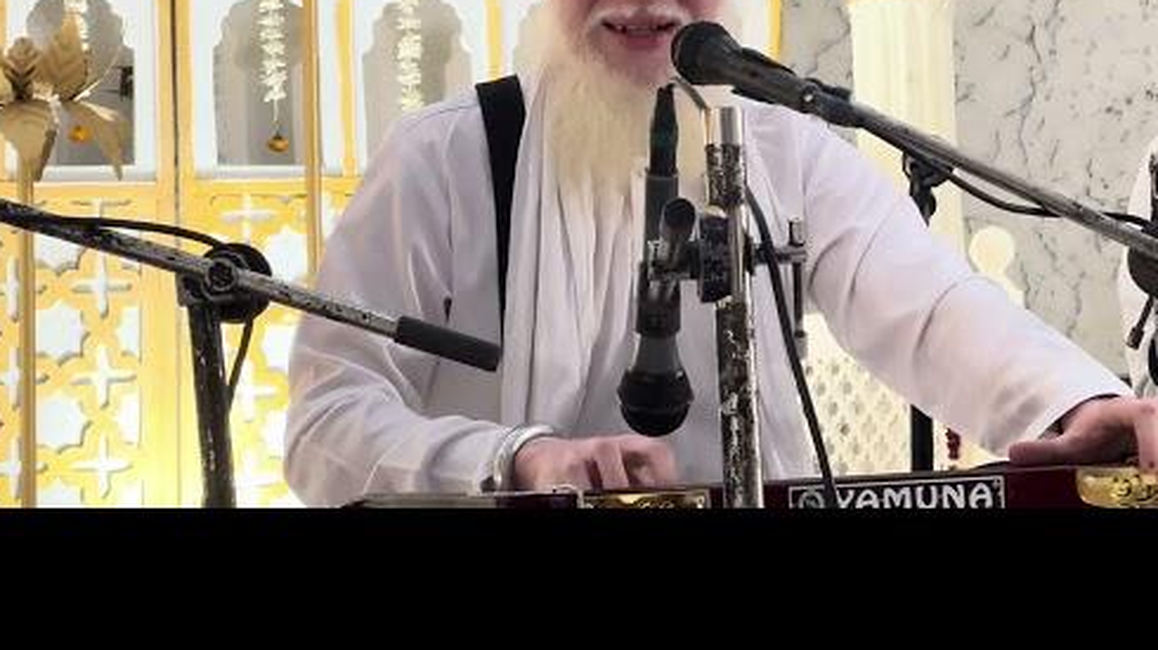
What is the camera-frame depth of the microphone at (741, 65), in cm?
221.9
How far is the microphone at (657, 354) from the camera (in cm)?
225.6
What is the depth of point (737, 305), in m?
2.12
